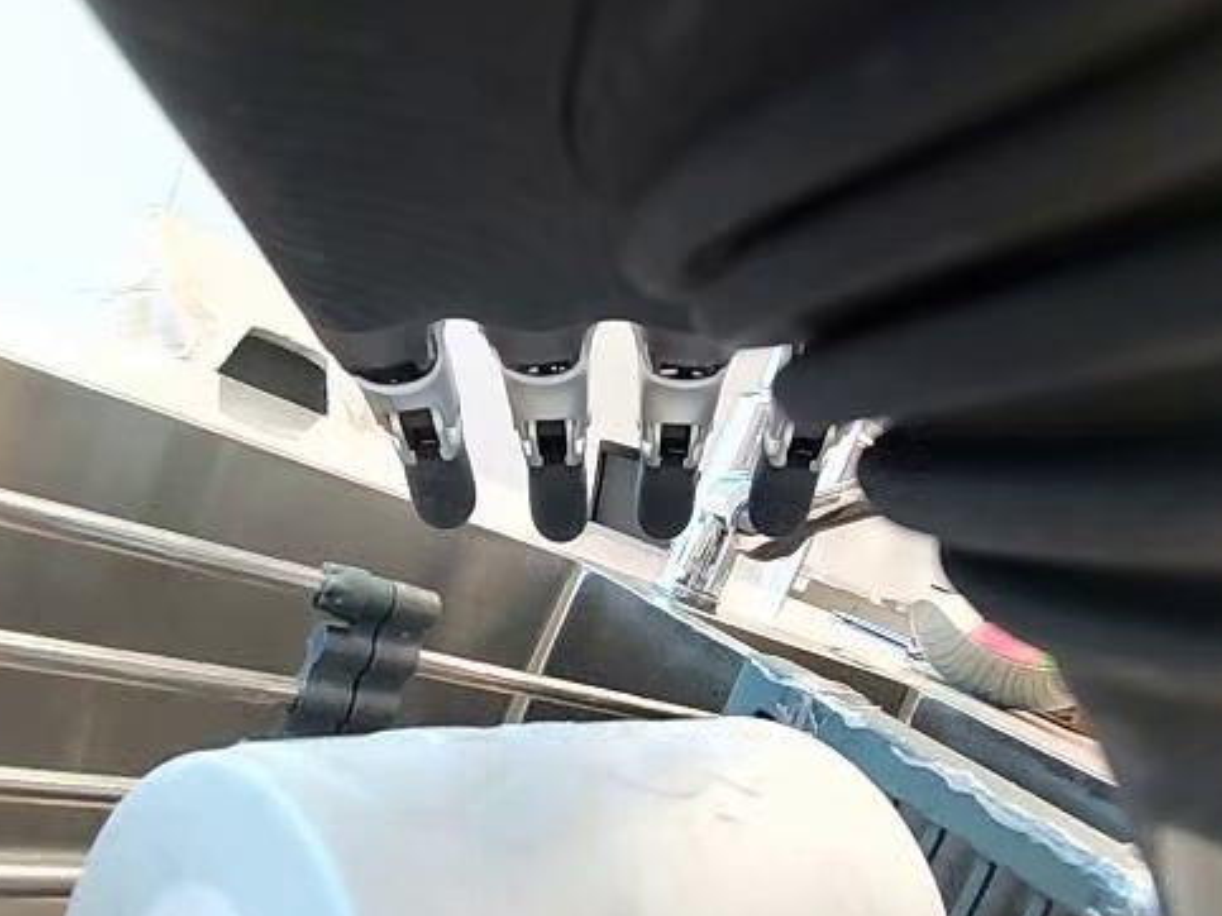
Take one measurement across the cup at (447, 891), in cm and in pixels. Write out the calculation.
Actual size: about 15.0 cm
Edges: (74, 891), (937, 891)
Size in the image = 937 - 74 = 863 px
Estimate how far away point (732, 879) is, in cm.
11.8
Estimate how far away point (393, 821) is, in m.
0.099
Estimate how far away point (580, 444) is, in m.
0.175
